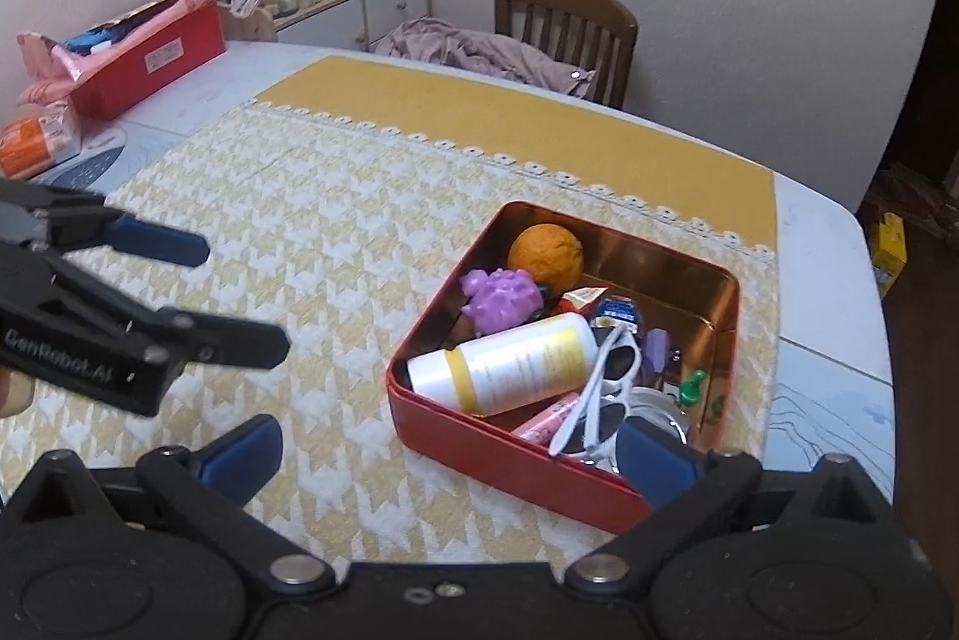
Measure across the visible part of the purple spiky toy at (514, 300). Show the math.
Physical span ≈ 4.8 cm
Edge pixels: (468, 302), (543, 300)
Apparent span = √((543 − 468)² + (302 − 300)²) = 75 px
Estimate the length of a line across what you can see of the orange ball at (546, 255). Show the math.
Physical span ≈ 5.3 cm
Edge pixels: (517, 236), (580, 276)
Apparent span = √((580 − 517)² + (276 − 236)²) = 75 px
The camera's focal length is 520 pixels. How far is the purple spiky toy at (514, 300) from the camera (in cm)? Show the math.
Distance from the camera = focal length × physical span ÷ apparent span = 520 × 4.8 ÷ 75 = 33.3 cm
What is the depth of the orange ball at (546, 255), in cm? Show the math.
Distance from the camera = focal length × physical span ÷ apparent span = 520 × 5.3 ÷ 75 = 36.7 cm
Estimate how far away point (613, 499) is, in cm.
24.0
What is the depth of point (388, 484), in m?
0.295
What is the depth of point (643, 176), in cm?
51.1
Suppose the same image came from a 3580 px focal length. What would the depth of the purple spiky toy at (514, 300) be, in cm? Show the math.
Distance from the camera = focal length × physical span ÷ apparent span = 3580 × 4.8 ÷ 75 = 229.1 cm
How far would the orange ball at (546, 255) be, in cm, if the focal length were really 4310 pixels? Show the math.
Distance from the camera = focal length × physical span ÷ apparent span = 4310 × 5.3 ÷ 75 = 304.6 cm
